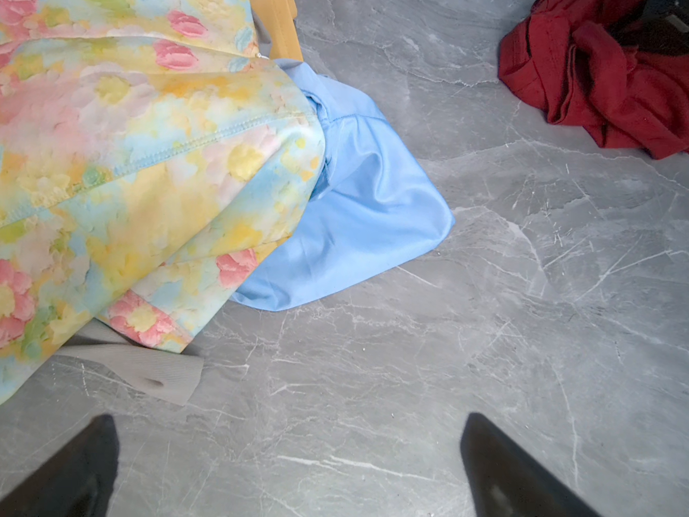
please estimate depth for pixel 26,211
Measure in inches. 6.9 inches.
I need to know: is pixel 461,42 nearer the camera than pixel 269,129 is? Nope.
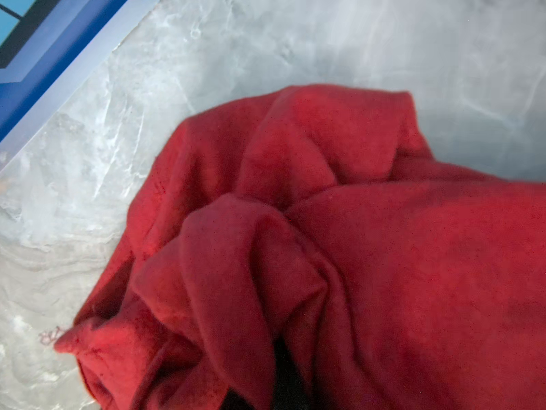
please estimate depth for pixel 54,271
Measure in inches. 6.2 inches.
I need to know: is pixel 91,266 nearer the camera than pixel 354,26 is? Nope.
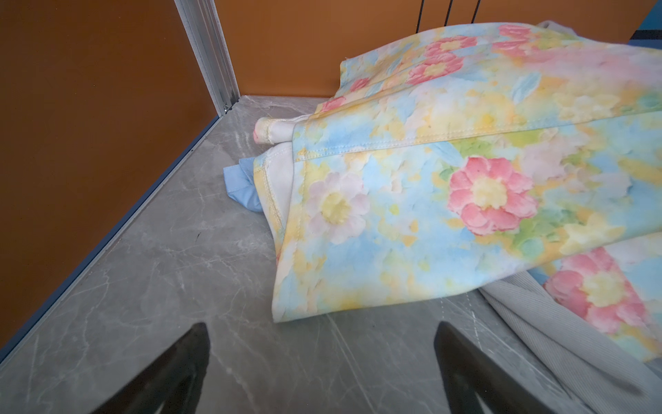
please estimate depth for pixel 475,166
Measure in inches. 5.7 inches.
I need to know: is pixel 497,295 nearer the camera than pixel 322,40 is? Yep.
